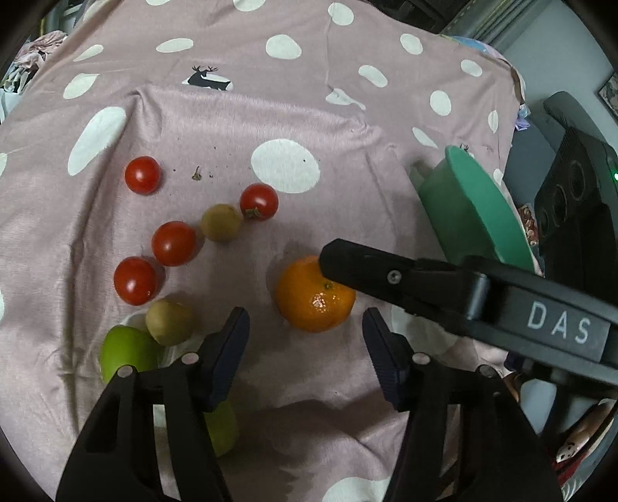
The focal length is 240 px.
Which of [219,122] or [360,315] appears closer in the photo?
[360,315]

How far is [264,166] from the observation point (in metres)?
0.198

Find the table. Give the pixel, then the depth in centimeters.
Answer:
(347, 116), 23.5 centimeters

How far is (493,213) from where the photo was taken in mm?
277

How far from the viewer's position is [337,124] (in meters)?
0.231

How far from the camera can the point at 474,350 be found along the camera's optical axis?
0.155 metres

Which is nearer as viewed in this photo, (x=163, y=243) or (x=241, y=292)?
(x=163, y=243)

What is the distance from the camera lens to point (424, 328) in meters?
0.171

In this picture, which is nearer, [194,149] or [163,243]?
[163,243]

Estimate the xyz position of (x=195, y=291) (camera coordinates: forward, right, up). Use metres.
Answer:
(0.131, -0.069, -0.024)

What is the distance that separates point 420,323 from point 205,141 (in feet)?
0.800

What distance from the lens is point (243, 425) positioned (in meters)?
0.101

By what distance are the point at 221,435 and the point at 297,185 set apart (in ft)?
0.628

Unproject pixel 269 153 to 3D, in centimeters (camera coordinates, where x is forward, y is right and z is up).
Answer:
(20.8, -3.8, 9.4)

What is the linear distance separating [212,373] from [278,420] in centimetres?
6.7

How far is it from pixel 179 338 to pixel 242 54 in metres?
0.405

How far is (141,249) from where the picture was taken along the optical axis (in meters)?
0.126

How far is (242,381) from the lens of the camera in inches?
4.69
